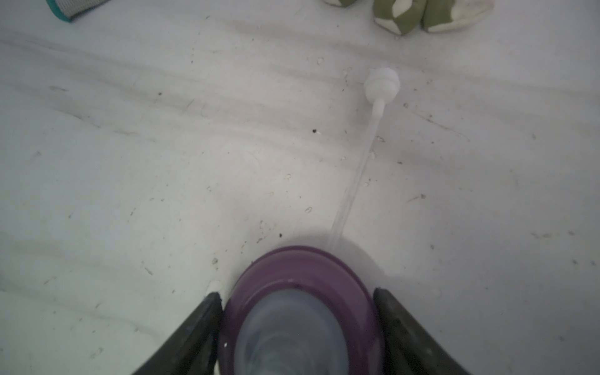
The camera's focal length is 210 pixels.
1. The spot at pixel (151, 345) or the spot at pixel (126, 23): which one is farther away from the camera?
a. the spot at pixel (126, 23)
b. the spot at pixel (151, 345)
a.
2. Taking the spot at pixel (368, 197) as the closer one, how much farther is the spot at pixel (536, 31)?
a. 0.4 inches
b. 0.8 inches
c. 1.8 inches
b.
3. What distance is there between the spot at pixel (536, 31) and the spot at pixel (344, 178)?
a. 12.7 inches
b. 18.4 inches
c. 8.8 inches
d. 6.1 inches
d.
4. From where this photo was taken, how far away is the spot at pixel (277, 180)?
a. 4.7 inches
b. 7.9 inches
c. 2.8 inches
a.
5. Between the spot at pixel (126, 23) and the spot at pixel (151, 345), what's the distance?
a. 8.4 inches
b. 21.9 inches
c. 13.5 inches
a.
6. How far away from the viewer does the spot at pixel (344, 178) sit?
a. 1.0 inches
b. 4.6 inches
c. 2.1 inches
b.
